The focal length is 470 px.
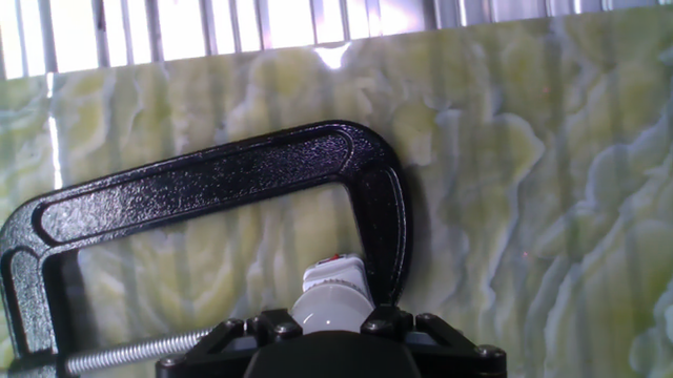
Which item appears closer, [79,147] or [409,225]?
[409,225]

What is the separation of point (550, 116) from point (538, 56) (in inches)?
1.68

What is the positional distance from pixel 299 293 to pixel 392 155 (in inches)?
4.68

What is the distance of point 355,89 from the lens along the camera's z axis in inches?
13.30

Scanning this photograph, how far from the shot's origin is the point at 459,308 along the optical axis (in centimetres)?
33.6

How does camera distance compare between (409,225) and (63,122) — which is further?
(63,122)

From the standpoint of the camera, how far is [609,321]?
332 millimetres

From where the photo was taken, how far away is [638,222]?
33.1 centimetres

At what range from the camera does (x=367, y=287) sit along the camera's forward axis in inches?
12.28

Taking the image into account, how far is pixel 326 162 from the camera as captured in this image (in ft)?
1.07

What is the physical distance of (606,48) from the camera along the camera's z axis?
1.086 feet

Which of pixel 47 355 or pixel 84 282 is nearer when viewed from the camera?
pixel 47 355

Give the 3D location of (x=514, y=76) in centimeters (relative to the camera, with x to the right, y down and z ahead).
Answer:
(12.2, -7.6, 33.3)

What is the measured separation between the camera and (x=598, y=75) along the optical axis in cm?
33.1

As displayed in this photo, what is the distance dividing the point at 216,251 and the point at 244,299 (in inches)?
1.59

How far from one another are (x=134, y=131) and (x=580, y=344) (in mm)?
351

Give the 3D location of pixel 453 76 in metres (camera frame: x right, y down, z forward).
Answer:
(0.080, -0.077, 0.335)
